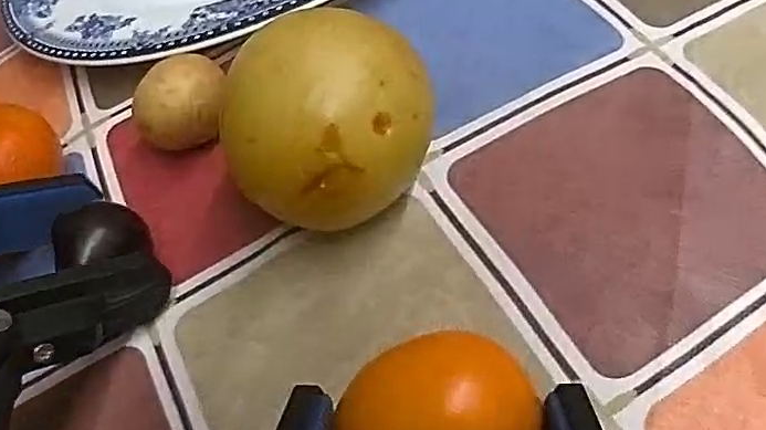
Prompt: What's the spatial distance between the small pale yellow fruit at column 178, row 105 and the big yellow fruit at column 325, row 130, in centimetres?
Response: 6.0

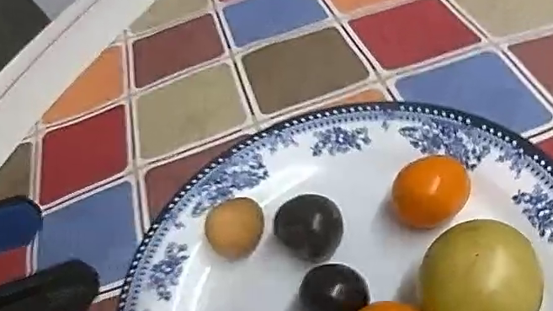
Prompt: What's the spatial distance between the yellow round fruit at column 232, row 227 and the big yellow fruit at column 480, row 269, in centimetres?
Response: 10.8

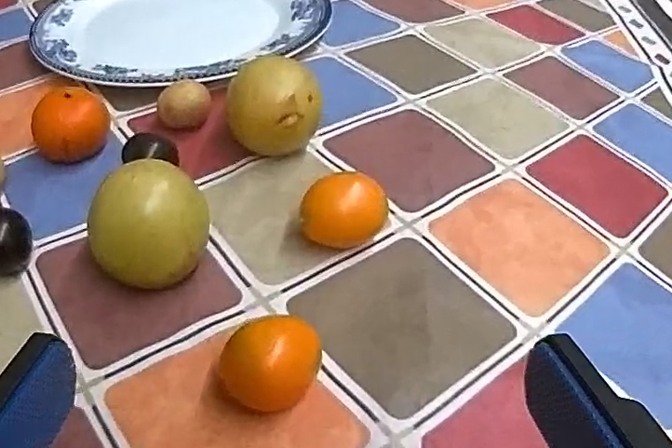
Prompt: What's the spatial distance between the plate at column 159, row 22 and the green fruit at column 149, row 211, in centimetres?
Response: 24.1

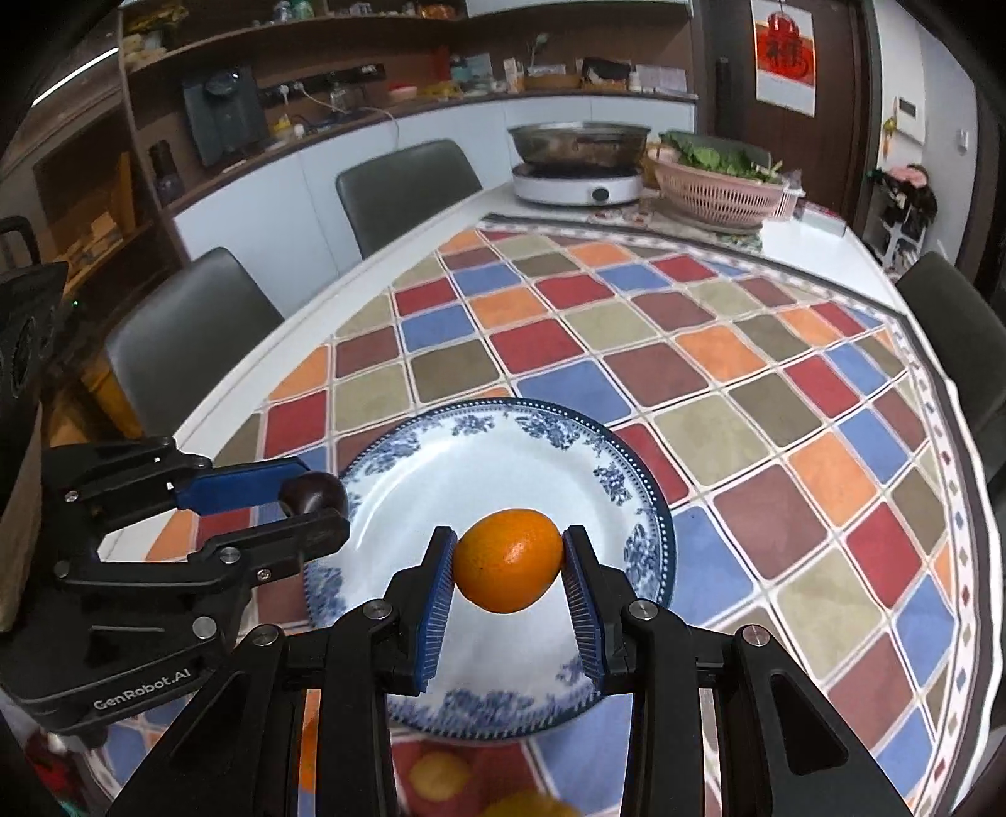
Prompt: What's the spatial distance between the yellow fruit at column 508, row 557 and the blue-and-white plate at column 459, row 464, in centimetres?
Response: 15.4

